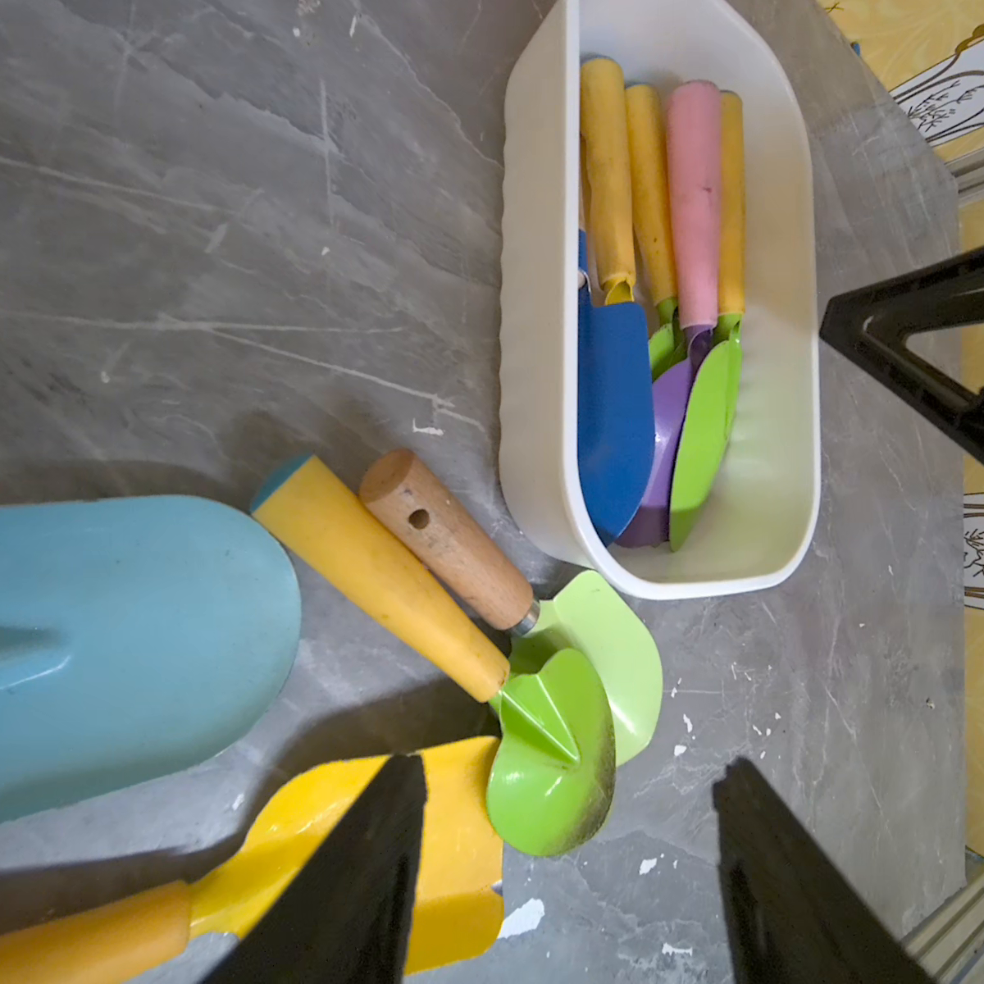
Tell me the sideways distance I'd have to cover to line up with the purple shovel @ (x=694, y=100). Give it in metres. 0.060 m right
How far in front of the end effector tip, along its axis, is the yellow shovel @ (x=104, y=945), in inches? 0.5 in
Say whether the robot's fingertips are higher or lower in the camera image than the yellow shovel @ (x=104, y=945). higher
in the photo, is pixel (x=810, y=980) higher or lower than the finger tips lower
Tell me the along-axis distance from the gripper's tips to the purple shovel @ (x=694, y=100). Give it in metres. 0.223 m
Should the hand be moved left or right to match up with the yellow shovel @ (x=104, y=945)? left
